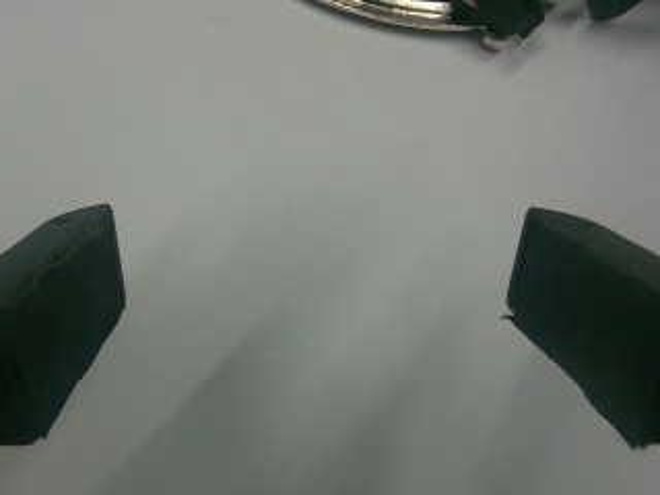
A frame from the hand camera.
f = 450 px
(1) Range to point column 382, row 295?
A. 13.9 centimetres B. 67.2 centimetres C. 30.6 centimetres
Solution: A. 13.9 centimetres
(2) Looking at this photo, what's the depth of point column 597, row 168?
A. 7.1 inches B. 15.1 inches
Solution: A. 7.1 inches
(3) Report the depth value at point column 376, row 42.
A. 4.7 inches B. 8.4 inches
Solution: B. 8.4 inches
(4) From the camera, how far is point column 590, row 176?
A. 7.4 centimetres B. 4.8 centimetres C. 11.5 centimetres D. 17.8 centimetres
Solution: D. 17.8 centimetres
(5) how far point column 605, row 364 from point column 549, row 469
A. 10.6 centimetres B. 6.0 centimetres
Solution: B. 6.0 centimetres
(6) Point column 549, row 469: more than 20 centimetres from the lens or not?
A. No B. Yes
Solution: A. No
